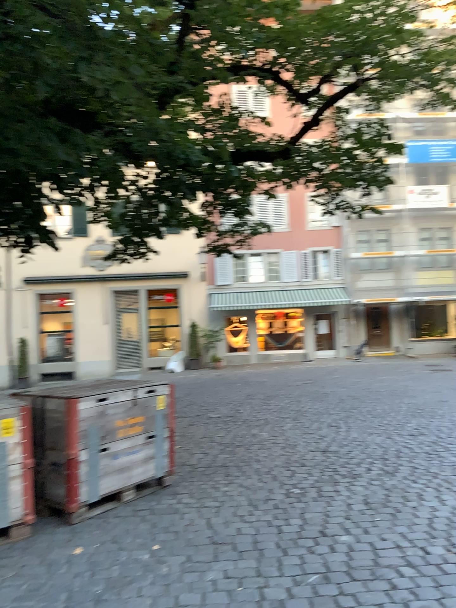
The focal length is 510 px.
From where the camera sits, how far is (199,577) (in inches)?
115

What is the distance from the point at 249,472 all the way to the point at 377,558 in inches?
73.3

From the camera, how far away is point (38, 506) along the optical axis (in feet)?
13.2

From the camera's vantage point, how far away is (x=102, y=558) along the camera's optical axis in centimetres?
319

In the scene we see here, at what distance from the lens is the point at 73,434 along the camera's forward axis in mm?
3926

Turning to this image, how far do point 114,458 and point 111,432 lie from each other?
22 centimetres

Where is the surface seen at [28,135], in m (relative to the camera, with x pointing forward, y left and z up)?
(4.00, 1.56, 1.28)

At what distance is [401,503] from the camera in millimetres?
3963

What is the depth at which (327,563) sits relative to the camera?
3.05 m

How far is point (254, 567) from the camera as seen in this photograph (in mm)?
3014

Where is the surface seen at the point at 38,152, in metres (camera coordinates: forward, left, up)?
(4.28, 1.60, 1.23)

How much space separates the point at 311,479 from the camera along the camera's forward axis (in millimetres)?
4566

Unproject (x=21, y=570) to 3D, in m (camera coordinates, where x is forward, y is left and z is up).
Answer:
(3.07, 1.24, -1.65)

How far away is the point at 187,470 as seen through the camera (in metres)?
4.94
